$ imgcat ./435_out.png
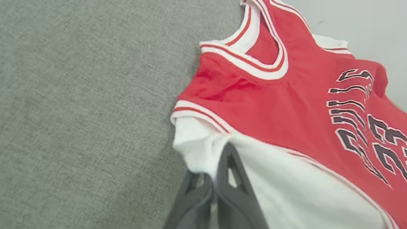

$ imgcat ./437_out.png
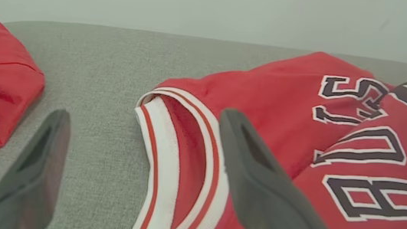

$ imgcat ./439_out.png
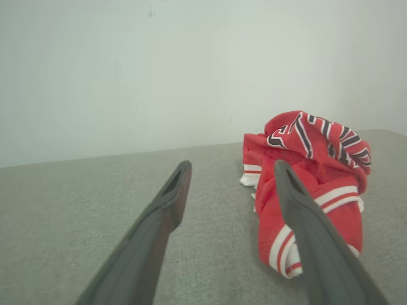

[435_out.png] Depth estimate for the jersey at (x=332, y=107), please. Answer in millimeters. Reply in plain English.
The jersey at (x=332, y=107) lies at roughly 281 mm from the camera.
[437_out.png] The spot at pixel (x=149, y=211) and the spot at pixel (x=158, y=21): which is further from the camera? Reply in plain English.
Out of the spot at pixel (x=149, y=211) and the spot at pixel (x=158, y=21), the one further from the camera is the spot at pixel (x=158, y=21).
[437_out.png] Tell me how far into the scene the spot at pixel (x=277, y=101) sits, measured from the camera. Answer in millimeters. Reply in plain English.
Relative to the camera, the spot at pixel (x=277, y=101) sits at a depth of 279 mm.
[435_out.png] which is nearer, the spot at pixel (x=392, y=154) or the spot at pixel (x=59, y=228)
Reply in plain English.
In the depth comparison of the spot at pixel (x=392, y=154) and the spot at pixel (x=59, y=228), the closer one is the spot at pixel (x=59, y=228).
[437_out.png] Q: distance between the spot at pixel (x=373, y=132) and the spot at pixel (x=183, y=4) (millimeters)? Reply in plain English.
A string stretched from the spot at pixel (x=373, y=132) to the spot at pixel (x=183, y=4) would measure 459 mm.
